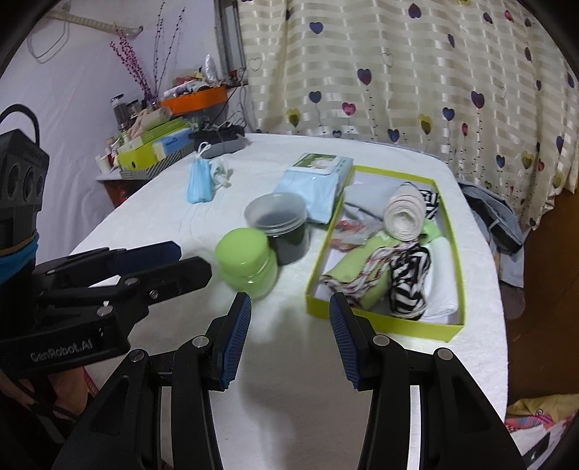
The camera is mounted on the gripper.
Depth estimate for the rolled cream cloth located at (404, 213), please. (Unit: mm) Roughly 203 mm
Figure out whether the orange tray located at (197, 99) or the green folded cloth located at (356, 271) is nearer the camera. The green folded cloth
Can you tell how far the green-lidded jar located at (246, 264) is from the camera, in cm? Roughly 19.3 cm
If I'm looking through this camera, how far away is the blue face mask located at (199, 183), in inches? Roughly 14.9 in
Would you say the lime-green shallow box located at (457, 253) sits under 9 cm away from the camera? No
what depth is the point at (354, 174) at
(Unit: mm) Roughly 374 mm
